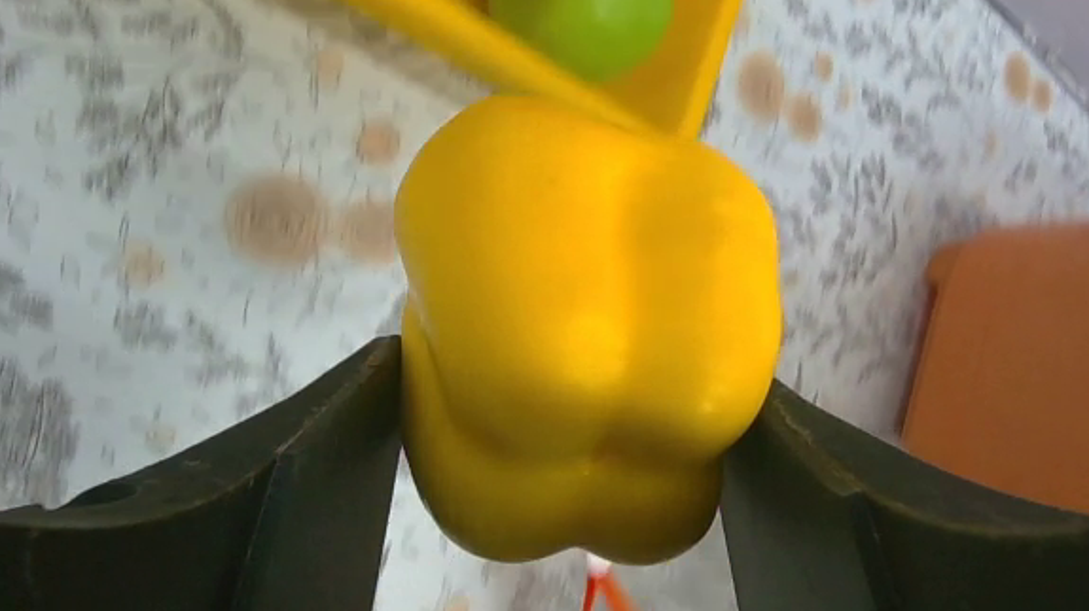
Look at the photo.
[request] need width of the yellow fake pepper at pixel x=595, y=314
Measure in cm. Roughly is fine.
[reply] Best guess: 6 cm.
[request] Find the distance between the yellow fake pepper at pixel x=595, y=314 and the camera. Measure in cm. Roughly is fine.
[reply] It's 11 cm away.
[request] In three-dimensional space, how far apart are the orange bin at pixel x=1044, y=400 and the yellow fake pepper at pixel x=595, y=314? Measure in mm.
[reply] Roughly 422 mm.
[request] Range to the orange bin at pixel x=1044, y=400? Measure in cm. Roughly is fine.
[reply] 42 cm from the camera.
